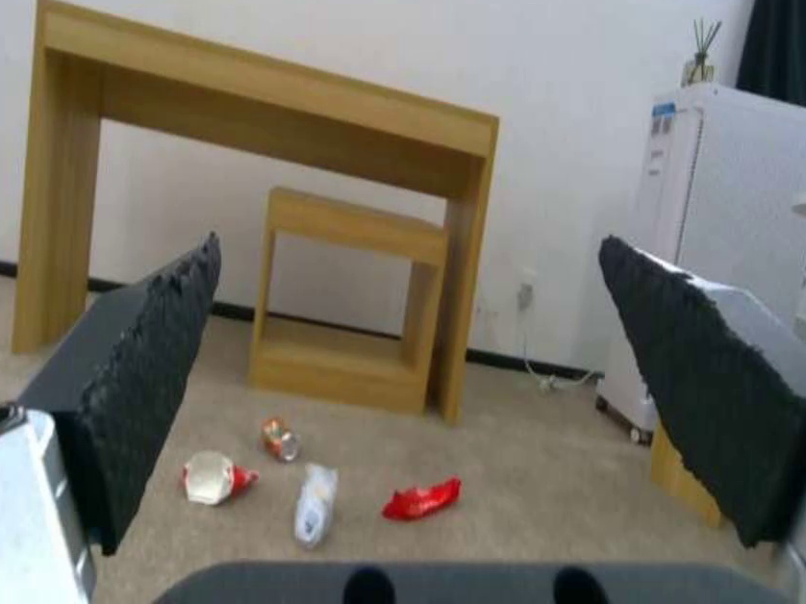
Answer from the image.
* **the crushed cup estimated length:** 0.4 feet.
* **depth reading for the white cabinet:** 5.4 feet.
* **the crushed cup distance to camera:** 3.2 feet.
